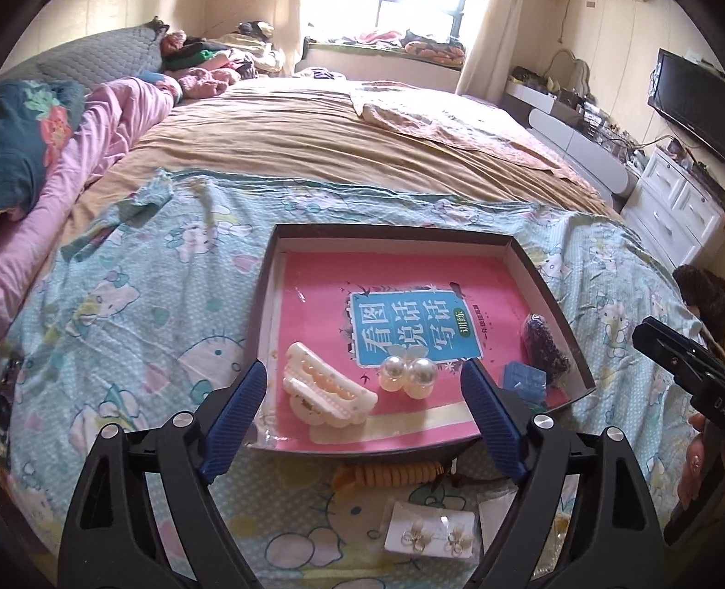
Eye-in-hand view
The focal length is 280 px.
Give me the depth of the surface at [511, 425].
=> 7.1 cm
Find the distance between the surface at [209, 312] and the camera.
=> 24.4 cm
What's the z-distance of the surface at [385, 65] from the camera?
=> 195.6 cm
